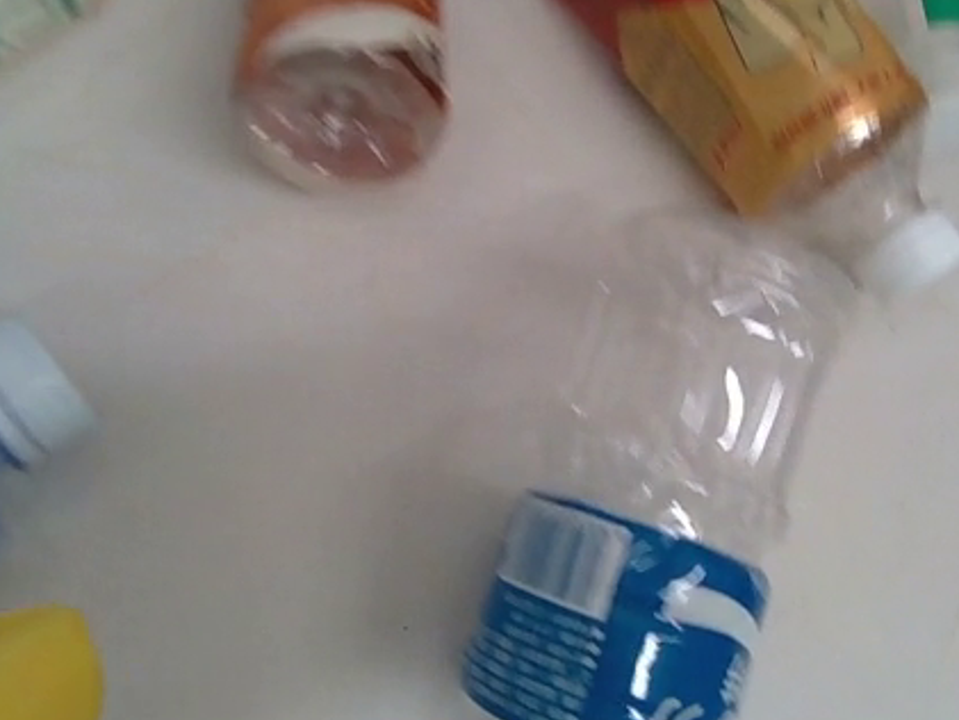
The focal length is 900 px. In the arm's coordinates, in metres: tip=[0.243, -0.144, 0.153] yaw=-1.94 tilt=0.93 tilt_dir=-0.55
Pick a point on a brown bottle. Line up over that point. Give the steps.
Brown bottle: pixel (340, 78)
Going straight down, the gripper lands at: (410, 711)
Error right in the image: about -0.030 m
Error up in the image: about 0.142 m
Image right, in the arm's axes = (cos(yaw), sin(yaw)) = (cos(-1.94), sin(-1.94)) = (-0.361, -0.933)
Image up, in the arm's axes = (-sin(yaw), cos(yaw)) = (0.933, -0.361)
Move = error right * image right + error up * image up = -0.030 * (-0.361, -0.933) + 0.142 * (0.933, -0.361) = (0.143, -0.023) m
Goal = tip + move = (0.243, -0.144) + (0.143, -0.023) = (0.386, -0.167) m
Distance to move = sqrt(0.143^2 + (-0.023)^2) = 0.145 m
Lined up already (within 0.02 m)? 0.145 >= 0.02, so no
